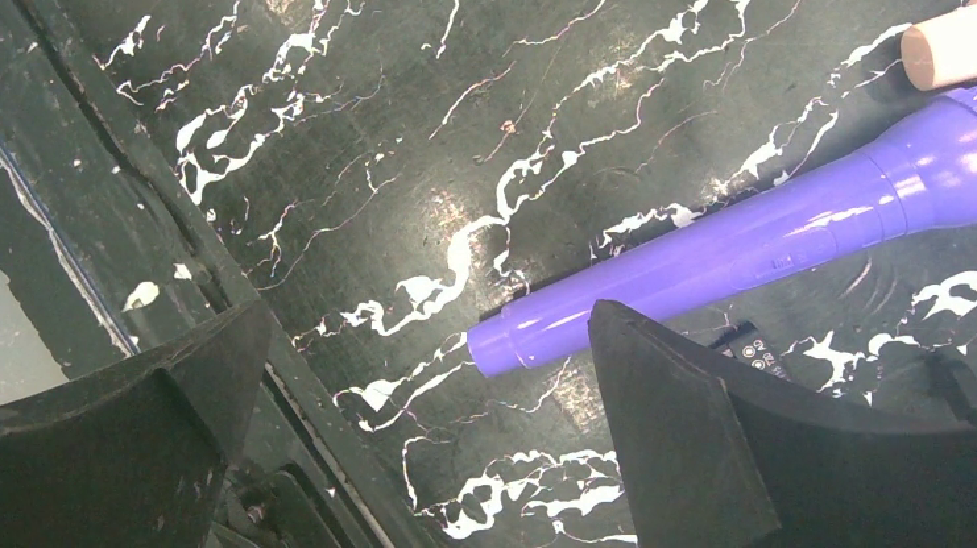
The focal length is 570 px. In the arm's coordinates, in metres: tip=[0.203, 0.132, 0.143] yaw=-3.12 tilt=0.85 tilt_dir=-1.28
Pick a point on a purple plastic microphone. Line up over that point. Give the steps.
Purple plastic microphone: pixel (910, 185)
Where the gripper would land: (505, 260)
Offset right in the picture ~ 0.147 m
Offset up in the picture ~ 0.034 m
Picture right, in the arm's axes = (cos(yaw), sin(yaw)) = (cos(-3.12), sin(-3.12)) = (-1.000, -0.022)
Picture up, in the arm's axes = (-sin(yaw), cos(yaw)) = (0.022, -1.000)
Move = offset right * picture right + offset up * picture up = 0.147 * (-1.000, -0.022) + 0.034 * (0.022, -1.000) = (-0.146, -0.037) m
Target = tip + move = (0.203, 0.132) + (-0.146, -0.037) = (0.057, 0.095) m
Distance to move = sqrt((-0.146)**2 + (-0.037)**2) = 0.151 m
Already lined up (within 0.02 m)? 0.151 >= 0.02, so no
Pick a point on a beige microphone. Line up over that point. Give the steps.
Beige microphone: pixel (949, 41)
Where the gripper would land: (505, 260)
Offset right in the picture ~ 0.162 m
Offset up in the picture ~ 0.085 m
Picture right, in the arm's axes = (cos(yaw), sin(yaw)) = (cos(-3.12), sin(-3.12)) = (-1.000, -0.022)
Picture up, in the arm's axes = (-sin(yaw), cos(yaw)) = (0.022, -1.000)
Move = offset right * picture right + offset up * picture up = 0.162 * (-1.000, -0.022) + 0.085 * (0.022, -1.000) = (-0.160, -0.089) m
Target = tip + move = (0.203, 0.132) + (-0.160, -0.089) = (0.043, 0.043) m
Distance to move = sqrt((-0.160)**2 + (-0.089)**2) = 0.183 m
Already lined up (within 0.02 m)? 0.183 >= 0.02, so no
